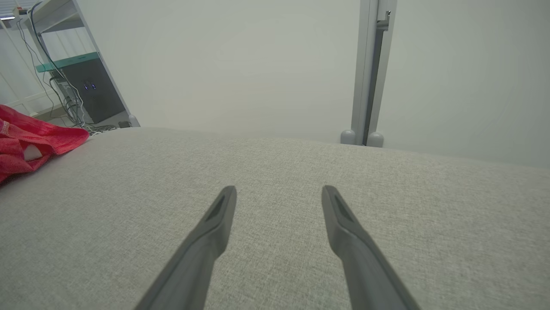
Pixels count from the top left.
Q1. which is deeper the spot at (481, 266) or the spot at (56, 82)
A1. spot at (56, 82)

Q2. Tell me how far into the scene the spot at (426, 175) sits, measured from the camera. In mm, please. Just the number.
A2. 209

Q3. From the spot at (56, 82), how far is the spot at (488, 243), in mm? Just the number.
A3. 2388

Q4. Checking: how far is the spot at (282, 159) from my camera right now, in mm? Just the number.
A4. 261

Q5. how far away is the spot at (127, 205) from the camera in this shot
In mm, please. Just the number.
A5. 212

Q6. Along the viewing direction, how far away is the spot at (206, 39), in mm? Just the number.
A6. 611

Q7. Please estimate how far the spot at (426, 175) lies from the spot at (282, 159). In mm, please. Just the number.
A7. 152

